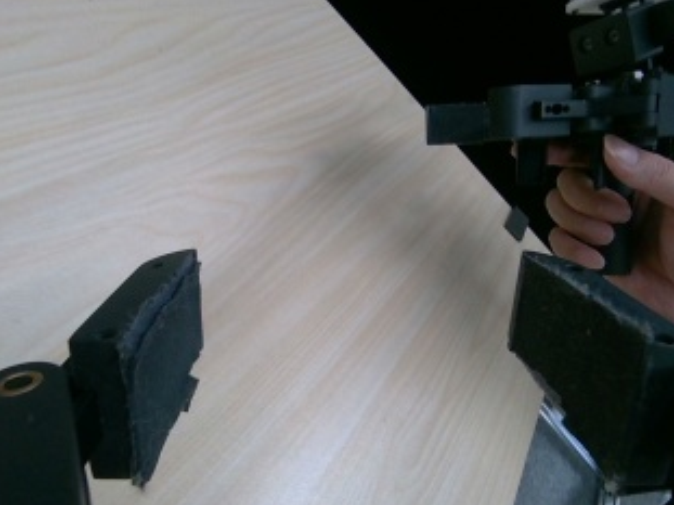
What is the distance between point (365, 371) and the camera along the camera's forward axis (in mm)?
261

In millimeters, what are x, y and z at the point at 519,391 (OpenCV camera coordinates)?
(126, 96, 332)

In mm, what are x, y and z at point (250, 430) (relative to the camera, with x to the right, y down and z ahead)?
(-38, 79, 206)

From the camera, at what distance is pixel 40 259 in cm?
19.0

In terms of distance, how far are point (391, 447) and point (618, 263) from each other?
0.175 meters

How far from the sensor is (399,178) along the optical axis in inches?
14.98

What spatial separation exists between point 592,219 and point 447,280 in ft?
0.339

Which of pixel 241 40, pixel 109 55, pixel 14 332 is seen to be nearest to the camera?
pixel 14 332

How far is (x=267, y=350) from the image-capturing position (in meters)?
0.232

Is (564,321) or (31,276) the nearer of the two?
(564,321)

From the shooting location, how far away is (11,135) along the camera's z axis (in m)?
0.209

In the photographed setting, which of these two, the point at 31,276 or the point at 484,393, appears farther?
the point at 484,393

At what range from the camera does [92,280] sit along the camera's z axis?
19.8 cm

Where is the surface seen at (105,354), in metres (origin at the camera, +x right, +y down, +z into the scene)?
(-0.029, 0.013, 0.058)

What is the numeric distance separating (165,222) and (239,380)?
0.087 m

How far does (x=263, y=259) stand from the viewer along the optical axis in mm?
259

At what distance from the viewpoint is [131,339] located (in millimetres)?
61

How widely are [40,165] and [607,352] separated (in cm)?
23.1

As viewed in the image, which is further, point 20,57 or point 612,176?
point 612,176

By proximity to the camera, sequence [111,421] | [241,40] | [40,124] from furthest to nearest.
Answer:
[241,40]
[40,124]
[111,421]

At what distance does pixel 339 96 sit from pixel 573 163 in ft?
0.615

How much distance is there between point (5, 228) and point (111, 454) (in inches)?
6.54

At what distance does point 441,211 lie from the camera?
39.1cm
